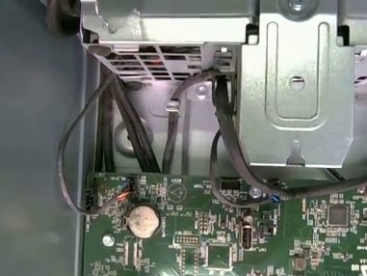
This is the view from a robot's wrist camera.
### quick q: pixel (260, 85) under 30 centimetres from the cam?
Yes.

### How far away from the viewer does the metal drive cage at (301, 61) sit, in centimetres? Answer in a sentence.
Measured from the camera, the metal drive cage at (301, 61) is 16.4 centimetres away.

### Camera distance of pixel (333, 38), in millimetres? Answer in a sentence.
The camera sees pixel (333, 38) at a depth of 163 millimetres.

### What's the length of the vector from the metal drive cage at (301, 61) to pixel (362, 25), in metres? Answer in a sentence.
The metal drive cage at (301, 61) and pixel (362, 25) are 0.032 metres apart.

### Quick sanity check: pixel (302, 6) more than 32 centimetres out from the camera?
No.

